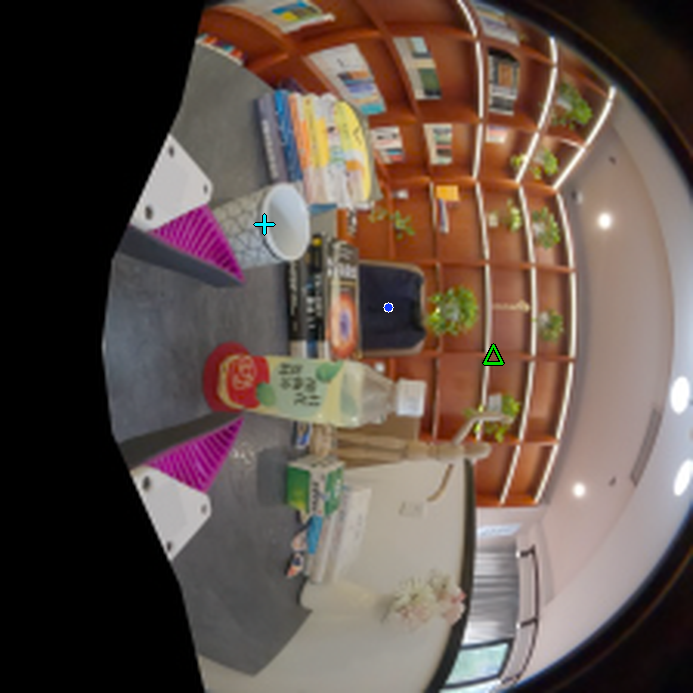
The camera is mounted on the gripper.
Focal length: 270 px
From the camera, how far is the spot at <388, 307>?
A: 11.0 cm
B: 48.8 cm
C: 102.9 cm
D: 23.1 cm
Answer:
C
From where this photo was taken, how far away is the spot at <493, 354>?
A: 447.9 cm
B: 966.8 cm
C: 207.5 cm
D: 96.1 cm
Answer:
C
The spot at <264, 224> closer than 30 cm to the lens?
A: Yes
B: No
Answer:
A
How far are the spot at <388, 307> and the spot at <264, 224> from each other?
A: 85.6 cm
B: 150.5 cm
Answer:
A
